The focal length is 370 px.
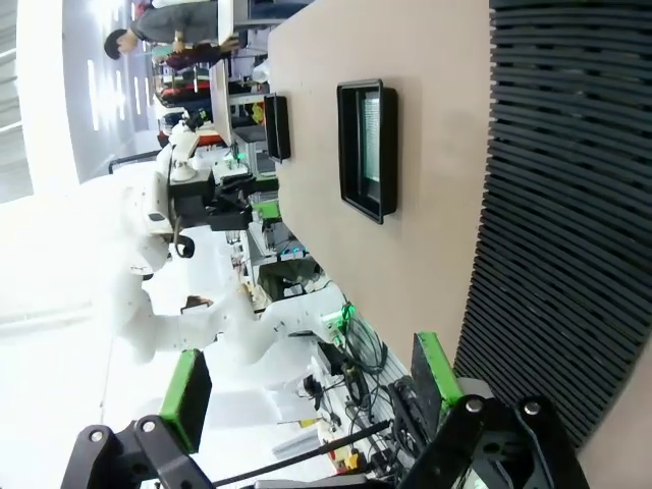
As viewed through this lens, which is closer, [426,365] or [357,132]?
[426,365]

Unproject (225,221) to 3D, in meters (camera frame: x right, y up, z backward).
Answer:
(-0.152, 0.045, -0.542)

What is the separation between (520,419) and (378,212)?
1.427 feet

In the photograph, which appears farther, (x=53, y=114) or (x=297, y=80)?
(x=53, y=114)

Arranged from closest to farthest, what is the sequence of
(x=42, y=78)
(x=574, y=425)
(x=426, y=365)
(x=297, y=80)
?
(x=426, y=365)
(x=574, y=425)
(x=297, y=80)
(x=42, y=78)

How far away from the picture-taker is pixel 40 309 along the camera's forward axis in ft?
11.726

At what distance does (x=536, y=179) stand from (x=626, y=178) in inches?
3.09

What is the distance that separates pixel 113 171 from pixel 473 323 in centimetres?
454.9

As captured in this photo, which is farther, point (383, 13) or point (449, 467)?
point (383, 13)

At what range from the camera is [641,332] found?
0.175 meters

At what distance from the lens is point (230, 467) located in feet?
7.918

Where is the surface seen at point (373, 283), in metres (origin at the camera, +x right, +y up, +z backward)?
(0.079, -0.054, -0.616)

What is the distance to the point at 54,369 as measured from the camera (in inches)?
123.47

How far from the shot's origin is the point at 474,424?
0.087 m

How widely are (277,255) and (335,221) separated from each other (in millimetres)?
2492

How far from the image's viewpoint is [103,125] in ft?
14.093

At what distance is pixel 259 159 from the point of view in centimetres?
260.1

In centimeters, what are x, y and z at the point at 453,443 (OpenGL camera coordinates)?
(3.2, -4.9, -8.1)

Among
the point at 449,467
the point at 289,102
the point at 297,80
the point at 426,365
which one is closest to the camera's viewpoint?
the point at 449,467

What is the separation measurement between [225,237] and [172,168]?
7.579 feet

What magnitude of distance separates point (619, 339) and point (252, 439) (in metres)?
2.963

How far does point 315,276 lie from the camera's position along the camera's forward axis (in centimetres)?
342.3

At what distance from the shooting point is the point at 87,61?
350.6 cm
